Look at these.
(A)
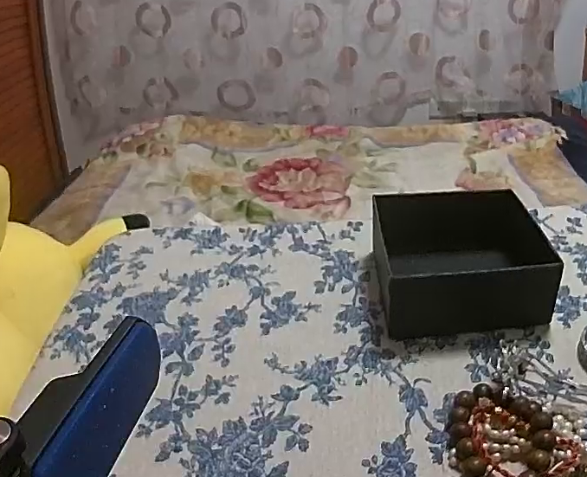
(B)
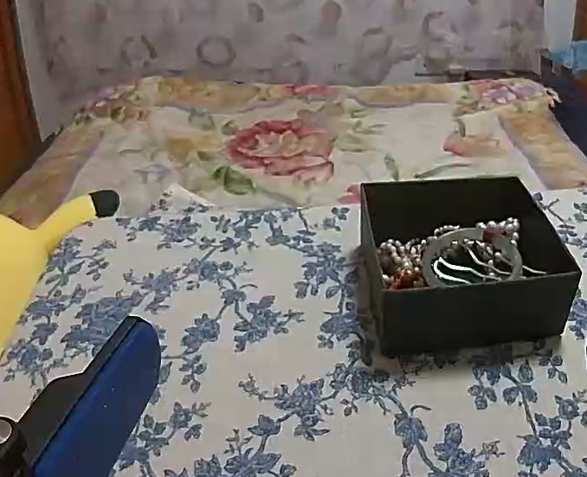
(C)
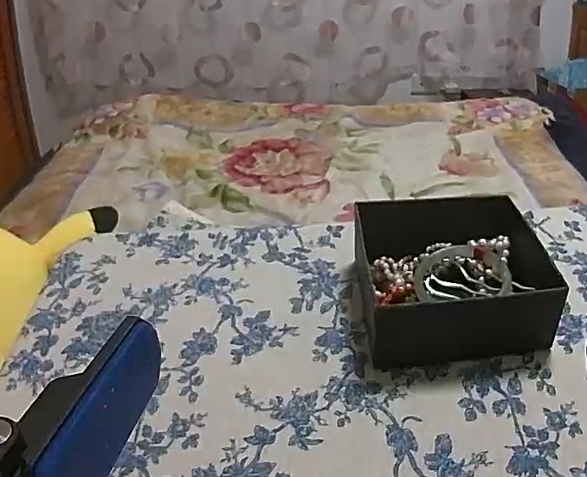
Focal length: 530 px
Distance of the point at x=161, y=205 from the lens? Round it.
3 ft
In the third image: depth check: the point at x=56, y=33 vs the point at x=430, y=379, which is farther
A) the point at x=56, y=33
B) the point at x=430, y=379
A)
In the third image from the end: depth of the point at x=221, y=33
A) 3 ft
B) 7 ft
B)
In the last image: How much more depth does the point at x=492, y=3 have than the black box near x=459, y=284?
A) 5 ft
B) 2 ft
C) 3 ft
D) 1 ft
A)
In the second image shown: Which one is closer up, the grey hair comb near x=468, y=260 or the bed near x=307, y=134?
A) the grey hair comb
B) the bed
A)
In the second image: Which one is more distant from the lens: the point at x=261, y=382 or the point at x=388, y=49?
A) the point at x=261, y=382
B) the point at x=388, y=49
B)
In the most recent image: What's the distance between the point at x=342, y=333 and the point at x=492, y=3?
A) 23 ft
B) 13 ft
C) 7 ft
C)
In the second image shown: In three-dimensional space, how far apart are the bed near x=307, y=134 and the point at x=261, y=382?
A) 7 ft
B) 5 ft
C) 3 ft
C)
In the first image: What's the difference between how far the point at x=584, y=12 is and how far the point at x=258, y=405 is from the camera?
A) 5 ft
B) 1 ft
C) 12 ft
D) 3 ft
A)
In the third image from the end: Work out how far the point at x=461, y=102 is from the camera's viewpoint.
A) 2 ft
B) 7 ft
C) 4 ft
B)
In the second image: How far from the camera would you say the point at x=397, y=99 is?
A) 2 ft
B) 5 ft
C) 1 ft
B)
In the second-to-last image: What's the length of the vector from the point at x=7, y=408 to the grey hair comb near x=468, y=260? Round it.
1 ft
